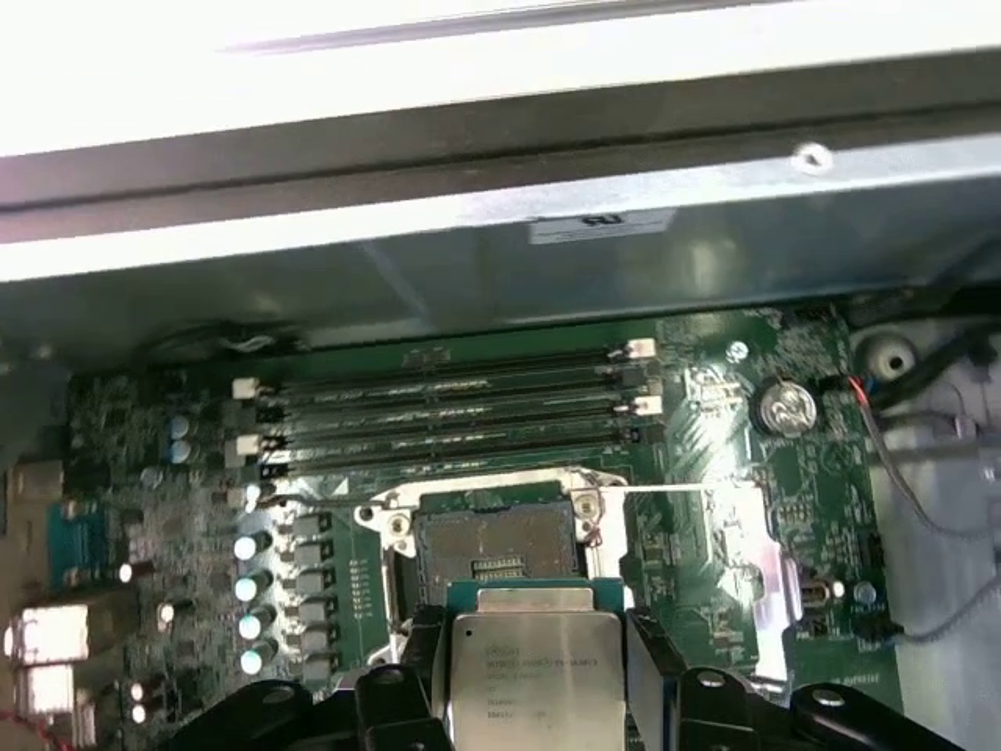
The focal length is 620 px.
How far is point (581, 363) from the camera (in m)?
0.23
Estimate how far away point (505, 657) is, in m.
0.14
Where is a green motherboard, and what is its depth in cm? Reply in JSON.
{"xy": [377, 476], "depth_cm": 23.4}
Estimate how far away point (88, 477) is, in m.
0.23
